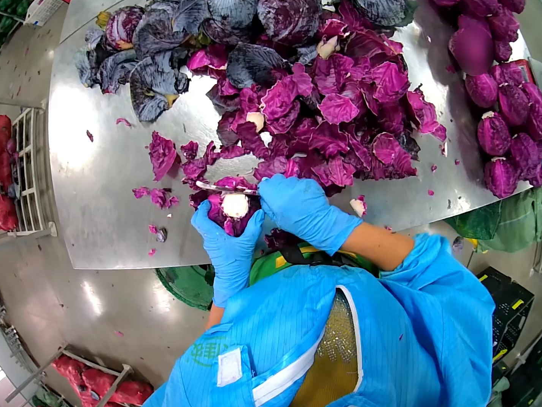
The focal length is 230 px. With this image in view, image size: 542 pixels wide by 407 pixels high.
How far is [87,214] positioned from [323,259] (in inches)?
21.92

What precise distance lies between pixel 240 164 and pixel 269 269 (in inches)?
7.79

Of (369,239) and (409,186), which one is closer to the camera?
(369,239)

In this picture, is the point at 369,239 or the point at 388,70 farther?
the point at 388,70

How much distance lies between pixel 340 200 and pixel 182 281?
1.227 m

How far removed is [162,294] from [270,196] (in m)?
1.423

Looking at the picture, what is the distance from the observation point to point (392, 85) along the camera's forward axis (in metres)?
0.341

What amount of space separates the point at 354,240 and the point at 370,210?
158mm

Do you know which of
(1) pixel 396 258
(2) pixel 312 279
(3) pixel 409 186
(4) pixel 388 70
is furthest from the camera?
(3) pixel 409 186

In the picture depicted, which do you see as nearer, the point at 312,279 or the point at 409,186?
the point at 312,279

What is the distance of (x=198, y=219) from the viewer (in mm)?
351

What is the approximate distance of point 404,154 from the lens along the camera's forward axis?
1.257ft

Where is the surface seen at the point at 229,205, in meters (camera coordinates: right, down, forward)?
(-0.059, 0.002, 0.331)

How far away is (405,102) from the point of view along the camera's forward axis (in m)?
0.349

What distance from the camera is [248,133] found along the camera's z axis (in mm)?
403

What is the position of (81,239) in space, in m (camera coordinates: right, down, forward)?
(-0.508, 0.101, 0.472)

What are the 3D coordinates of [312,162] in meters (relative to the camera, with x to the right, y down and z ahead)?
(0.072, -0.071, 0.397)

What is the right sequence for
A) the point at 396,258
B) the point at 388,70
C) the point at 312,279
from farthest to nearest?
the point at 388,70
the point at 396,258
the point at 312,279

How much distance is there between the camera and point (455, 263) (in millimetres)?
224

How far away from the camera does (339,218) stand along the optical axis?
1.034 feet

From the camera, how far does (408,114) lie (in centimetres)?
35.1

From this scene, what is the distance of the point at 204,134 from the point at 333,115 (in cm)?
24.2

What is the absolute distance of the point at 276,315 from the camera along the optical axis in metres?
0.208
